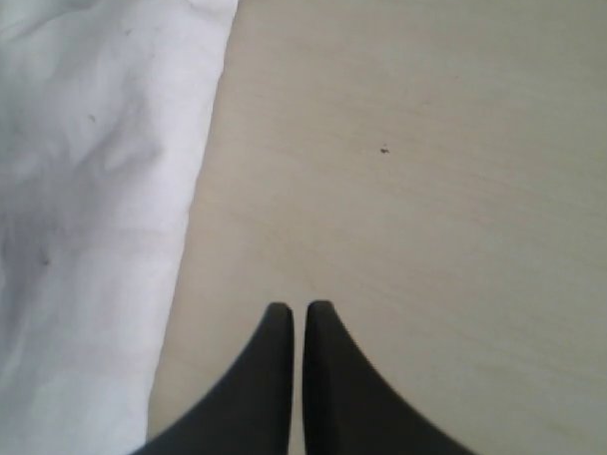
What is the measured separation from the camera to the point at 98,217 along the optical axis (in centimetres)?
23.6

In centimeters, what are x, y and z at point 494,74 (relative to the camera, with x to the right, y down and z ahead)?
(8.8, -7.1, 22.6)

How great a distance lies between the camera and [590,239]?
0.667 feet

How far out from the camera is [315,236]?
0.804 feet

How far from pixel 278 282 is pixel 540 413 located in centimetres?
12.6

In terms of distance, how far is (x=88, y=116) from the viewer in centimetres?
24.9

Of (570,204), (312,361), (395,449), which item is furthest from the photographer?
(570,204)

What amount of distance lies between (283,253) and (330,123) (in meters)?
0.07

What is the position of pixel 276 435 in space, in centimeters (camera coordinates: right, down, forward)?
(-0.4, 2.8, 6.7)

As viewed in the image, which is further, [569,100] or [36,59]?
[36,59]

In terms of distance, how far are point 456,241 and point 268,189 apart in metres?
0.10

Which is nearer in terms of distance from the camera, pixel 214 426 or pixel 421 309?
pixel 214 426

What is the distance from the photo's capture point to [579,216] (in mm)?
206

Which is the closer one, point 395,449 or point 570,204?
point 395,449

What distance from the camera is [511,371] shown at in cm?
20.6

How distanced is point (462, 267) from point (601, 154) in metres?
0.07

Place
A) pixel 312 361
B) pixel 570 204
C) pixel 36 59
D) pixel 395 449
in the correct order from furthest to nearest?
pixel 36 59 → pixel 570 204 → pixel 312 361 → pixel 395 449

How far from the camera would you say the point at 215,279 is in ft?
0.86

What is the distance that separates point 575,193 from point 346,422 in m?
0.18

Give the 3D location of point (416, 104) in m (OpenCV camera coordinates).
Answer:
(0.055, -0.060, 0.237)

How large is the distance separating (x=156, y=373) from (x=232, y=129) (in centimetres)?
13.8

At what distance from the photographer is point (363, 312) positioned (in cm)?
23.1

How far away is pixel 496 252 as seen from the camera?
215 mm
